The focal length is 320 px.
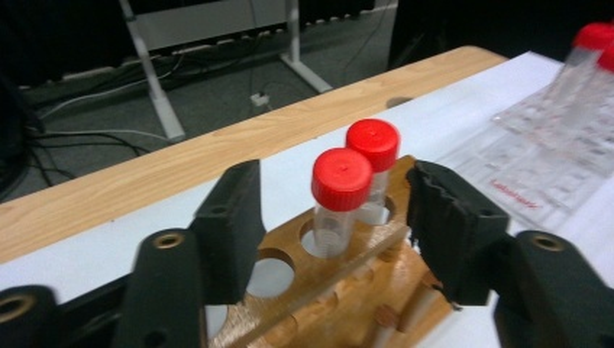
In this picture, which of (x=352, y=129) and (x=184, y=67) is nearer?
(x=352, y=129)

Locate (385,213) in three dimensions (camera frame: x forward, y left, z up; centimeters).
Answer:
(15.6, -3.9, -1.9)

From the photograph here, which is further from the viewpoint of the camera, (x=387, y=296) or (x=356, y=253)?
(x=387, y=296)

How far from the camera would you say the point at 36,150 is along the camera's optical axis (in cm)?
127.6

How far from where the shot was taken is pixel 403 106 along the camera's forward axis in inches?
14.85

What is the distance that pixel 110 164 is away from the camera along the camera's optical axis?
121.5 centimetres

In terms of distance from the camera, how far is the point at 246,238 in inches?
3.35

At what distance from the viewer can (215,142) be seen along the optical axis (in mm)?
358

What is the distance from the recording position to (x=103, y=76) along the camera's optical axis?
170.5 cm

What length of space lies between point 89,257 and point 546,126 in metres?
0.352

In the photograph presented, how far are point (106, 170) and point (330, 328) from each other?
280 mm

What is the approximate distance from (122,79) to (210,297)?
1944 millimetres

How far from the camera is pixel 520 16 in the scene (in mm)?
1008

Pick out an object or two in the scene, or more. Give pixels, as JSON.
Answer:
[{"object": "clear rack", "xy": [539, 155]}]

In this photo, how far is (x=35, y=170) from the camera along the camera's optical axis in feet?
3.893

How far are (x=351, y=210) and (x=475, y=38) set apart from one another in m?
1.377

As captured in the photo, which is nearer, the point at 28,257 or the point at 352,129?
the point at 352,129

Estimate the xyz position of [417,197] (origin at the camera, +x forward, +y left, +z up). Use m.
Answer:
(0.096, -0.034, -0.007)
